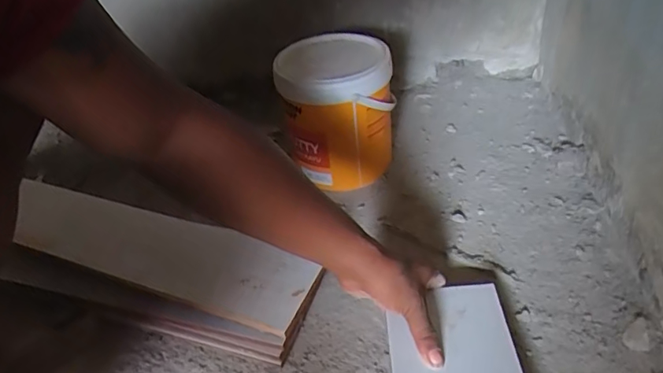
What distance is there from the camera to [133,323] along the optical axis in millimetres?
564

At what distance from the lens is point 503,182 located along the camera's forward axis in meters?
0.694

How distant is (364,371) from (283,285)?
0.380 ft

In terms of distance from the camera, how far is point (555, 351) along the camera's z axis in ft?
1.616

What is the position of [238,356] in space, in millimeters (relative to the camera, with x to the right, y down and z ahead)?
(-94, 174, 520)

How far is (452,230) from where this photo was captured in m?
0.630

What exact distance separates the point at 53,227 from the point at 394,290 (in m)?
0.410

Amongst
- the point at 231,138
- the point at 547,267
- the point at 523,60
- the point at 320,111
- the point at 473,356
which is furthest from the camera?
the point at 523,60

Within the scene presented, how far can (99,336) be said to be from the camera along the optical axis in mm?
556

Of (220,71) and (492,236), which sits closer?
(492,236)

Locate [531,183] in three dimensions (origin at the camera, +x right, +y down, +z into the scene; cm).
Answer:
(27.1, -0.4, 69.0)

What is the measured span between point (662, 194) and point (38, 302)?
66.3cm

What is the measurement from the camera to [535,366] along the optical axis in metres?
0.484

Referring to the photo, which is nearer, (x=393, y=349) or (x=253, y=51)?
(x=393, y=349)

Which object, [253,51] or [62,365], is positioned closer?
[62,365]

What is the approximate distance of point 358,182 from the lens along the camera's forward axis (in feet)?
2.374

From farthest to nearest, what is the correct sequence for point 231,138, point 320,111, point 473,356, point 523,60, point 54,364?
point 523,60, point 320,111, point 54,364, point 473,356, point 231,138

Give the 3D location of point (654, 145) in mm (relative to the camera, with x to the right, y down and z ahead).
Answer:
(332, -42, 524)

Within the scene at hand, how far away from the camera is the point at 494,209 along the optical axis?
2.174 feet

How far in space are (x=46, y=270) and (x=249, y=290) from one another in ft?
0.800

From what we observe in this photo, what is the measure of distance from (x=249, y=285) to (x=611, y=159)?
1.457 ft

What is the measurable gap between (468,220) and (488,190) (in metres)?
0.067

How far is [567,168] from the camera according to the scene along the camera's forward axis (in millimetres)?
688
